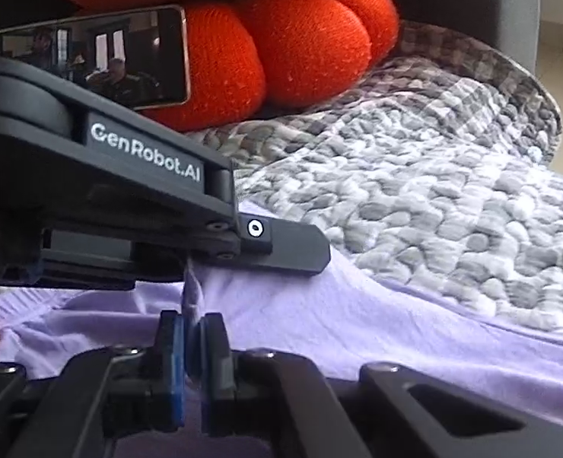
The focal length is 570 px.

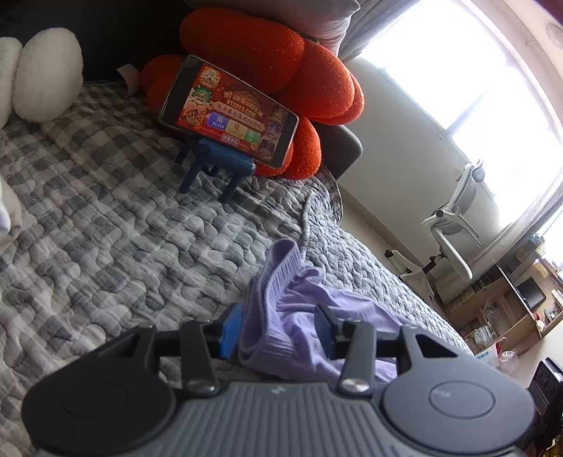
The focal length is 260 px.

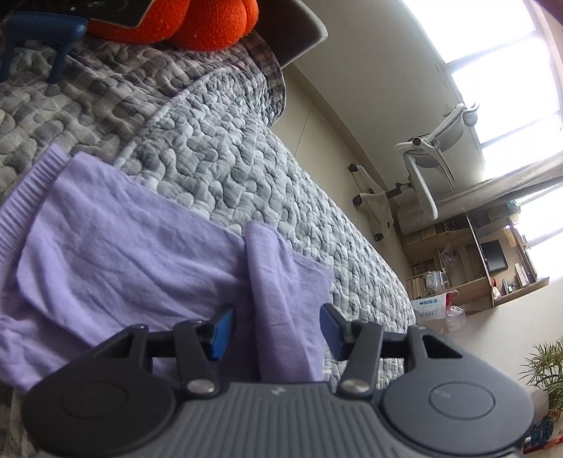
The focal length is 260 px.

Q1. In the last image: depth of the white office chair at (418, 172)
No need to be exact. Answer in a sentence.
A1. The white office chair at (418, 172) sits 58 inches from the camera.

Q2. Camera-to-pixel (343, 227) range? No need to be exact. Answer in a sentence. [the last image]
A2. Along the camera's viewing axis, pixel (343, 227) is 15 inches out.

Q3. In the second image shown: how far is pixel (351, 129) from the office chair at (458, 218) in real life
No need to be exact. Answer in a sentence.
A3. Measured in 3D, the distance from the office chair at (458, 218) to pixel (351, 129) is 42 inches.

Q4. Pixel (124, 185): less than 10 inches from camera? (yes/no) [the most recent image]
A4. Yes

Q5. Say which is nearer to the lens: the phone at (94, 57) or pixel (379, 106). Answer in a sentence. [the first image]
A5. Checking the phone at (94, 57) against pixel (379, 106), the one with less depth is the phone at (94, 57).

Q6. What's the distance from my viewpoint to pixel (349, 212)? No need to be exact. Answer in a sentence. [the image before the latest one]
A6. The estimated depth of pixel (349, 212) from the camera is 82 inches.

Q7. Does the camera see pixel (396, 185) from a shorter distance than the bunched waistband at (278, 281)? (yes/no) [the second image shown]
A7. No

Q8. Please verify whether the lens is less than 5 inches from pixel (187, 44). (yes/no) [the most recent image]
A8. No

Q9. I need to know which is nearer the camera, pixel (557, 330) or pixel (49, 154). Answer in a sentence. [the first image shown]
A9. Comparing pixel (557, 330) and pixel (49, 154), the smaller distance from the camera belongs to pixel (49, 154).

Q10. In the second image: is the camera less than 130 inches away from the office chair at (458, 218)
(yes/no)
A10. Yes

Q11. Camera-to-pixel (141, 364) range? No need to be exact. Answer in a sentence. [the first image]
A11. Pixel (141, 364) lies at roughly 4 inches from the camera.

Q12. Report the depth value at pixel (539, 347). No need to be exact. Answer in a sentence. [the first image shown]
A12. Pixel (539, 347) appears at a camera distance of 9 inches.

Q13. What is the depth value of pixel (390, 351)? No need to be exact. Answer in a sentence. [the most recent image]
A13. The scene depth at pixel (390, 351) is 4 inches.

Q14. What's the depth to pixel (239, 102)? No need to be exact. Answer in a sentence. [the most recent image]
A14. Pixel (239, 102) is at a depth of 12 inches.

